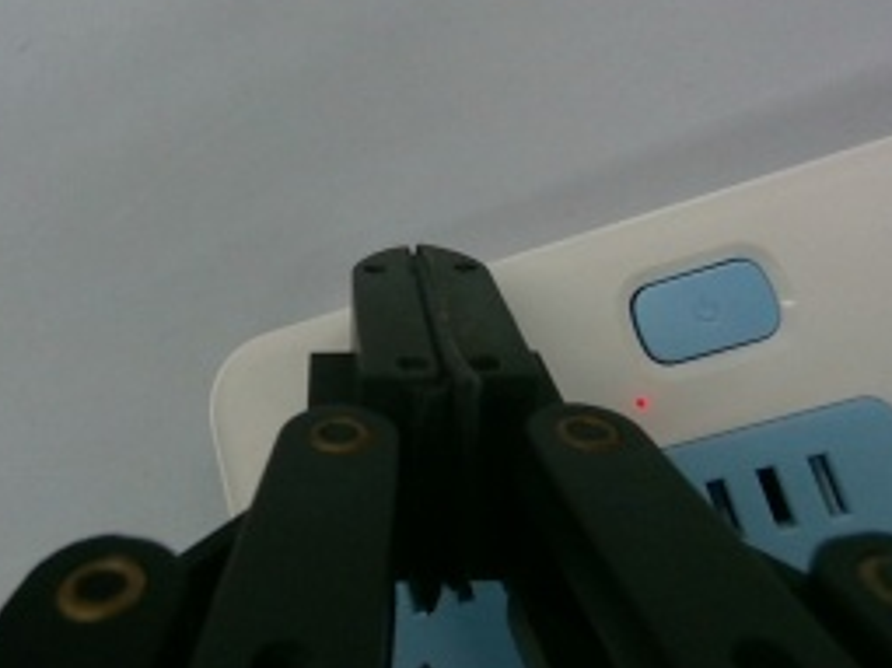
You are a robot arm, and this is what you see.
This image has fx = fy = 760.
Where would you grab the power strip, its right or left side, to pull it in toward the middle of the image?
left
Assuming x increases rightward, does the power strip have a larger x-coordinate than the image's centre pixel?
yes
